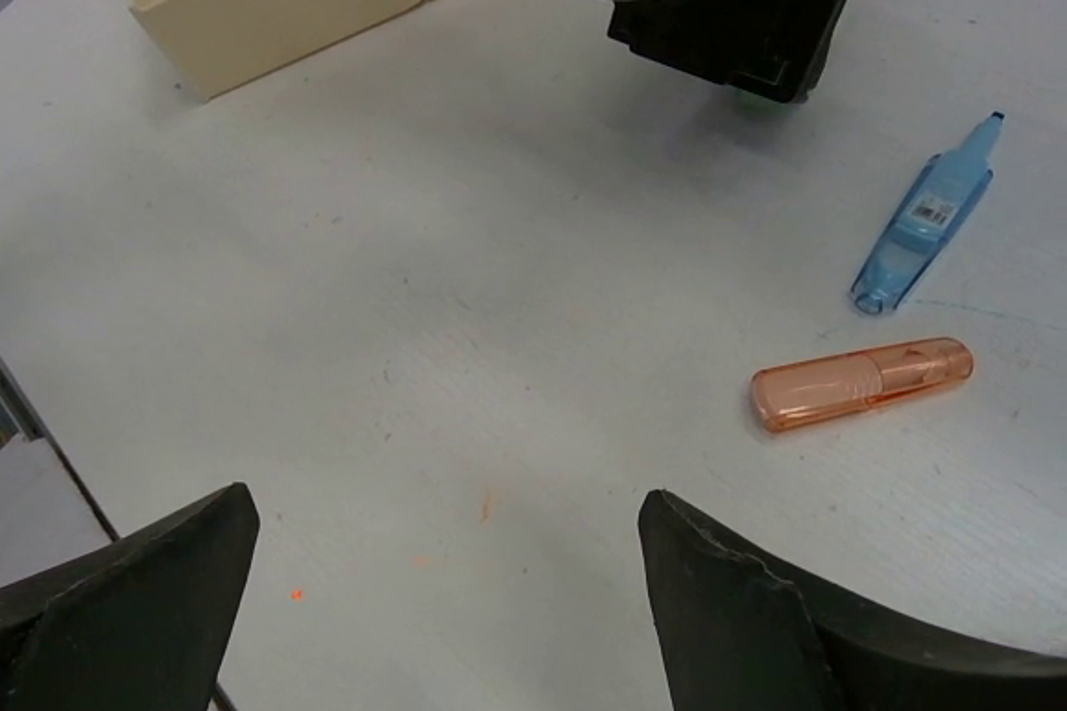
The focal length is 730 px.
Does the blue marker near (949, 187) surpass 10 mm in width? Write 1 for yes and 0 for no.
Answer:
1
